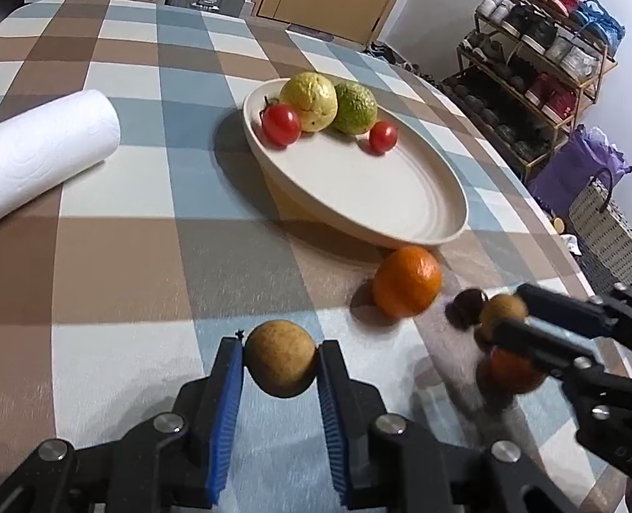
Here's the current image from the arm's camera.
The depth of the spot at pixel (511, 224) is 394 mm.
The distance from the camera to the shoe rack at pixel (540, 72) exceeds that to the white paper towel roll at pixel (12, 171) by 1245 mm.
Relative to the camera, the spot at pixel (195, 467) sits at a depth of 70 mm.
Comparing the orange at pixel (407, 281) and the yellow fruit at pixel (309, 102), the smaller distance from the camera belongs to the orange.
